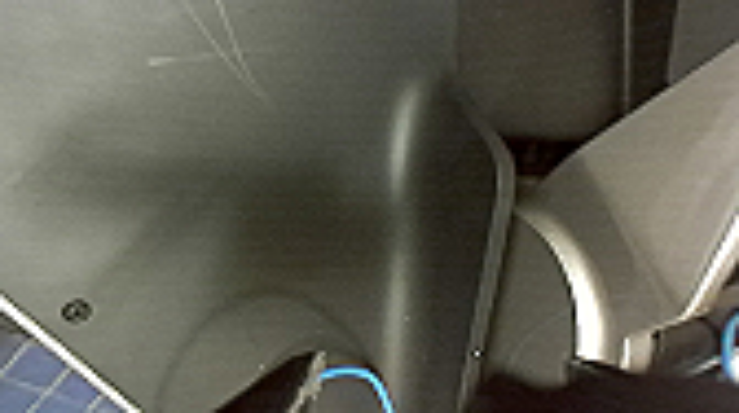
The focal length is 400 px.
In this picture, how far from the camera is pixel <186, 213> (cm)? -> 16.2 centimetres
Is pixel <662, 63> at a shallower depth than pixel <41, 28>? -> no
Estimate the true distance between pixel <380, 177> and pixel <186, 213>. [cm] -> 8.9 centimetres
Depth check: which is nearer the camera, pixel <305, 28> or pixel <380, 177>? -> pixel <305, 28>
